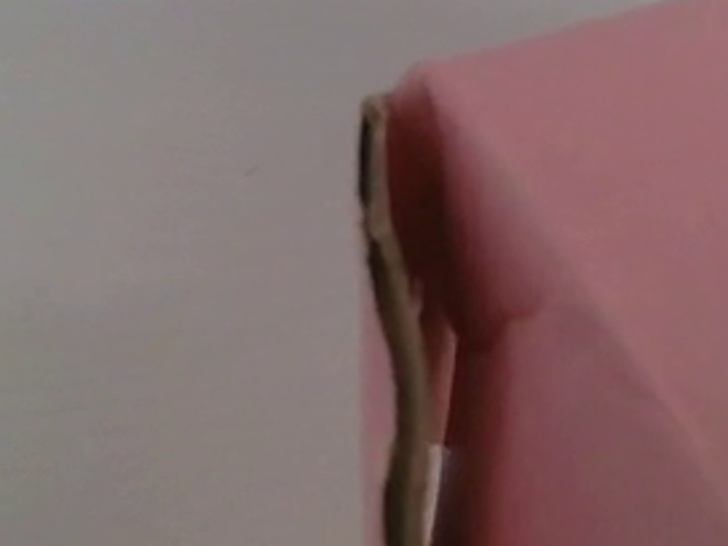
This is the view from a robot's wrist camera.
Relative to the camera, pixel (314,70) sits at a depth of 25cm.
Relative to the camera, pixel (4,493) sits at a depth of 20cm.
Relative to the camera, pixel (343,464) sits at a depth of 22cm.
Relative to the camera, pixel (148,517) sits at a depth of 20cm.
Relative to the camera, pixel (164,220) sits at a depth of 23cm.
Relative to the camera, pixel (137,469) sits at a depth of 21cm.
